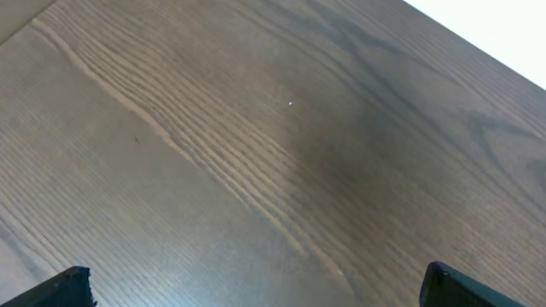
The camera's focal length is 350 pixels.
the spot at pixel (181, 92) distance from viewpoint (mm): 412
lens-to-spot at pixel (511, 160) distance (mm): 420
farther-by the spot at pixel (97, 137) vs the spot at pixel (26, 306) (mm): 319
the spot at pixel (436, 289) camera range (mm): 93
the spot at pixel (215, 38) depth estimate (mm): 440
